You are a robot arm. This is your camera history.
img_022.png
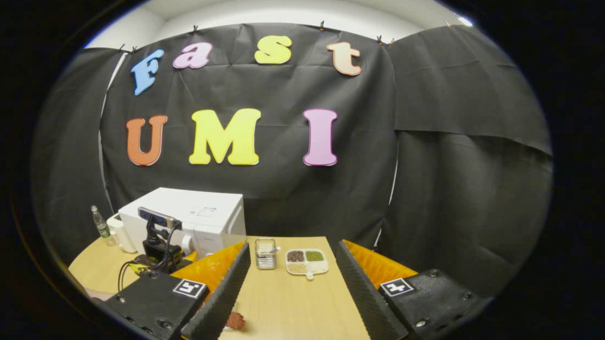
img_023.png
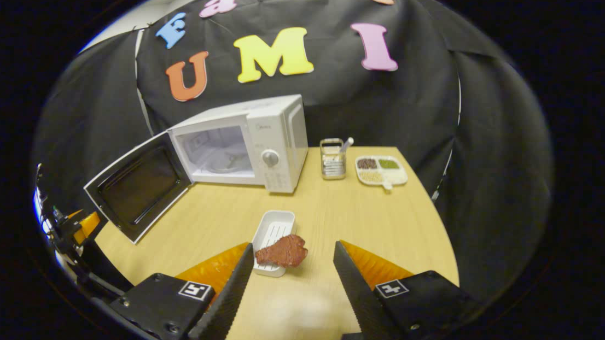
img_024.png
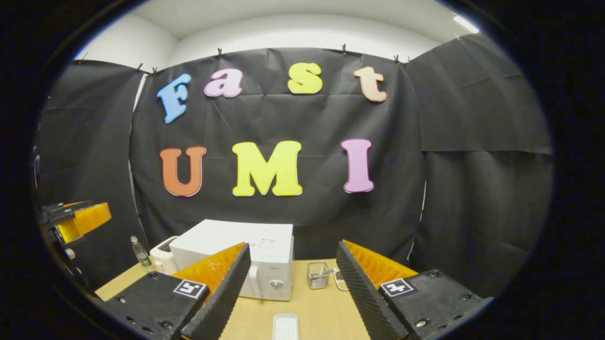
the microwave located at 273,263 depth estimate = 16.1in
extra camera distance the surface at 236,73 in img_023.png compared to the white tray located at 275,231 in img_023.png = 13.4in
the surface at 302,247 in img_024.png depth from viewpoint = 34.5in
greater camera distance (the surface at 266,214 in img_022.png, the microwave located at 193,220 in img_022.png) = The surface at 266,214 in img_022.png
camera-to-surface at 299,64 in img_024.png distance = 34.4in
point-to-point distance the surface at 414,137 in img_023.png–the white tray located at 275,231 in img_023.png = 31.6in
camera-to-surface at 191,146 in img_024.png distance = 31.9in
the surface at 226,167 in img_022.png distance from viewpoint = 31.2in
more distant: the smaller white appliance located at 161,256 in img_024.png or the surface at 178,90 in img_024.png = The surface at 178,90 in img_024.png
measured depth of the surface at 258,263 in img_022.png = 20.2in
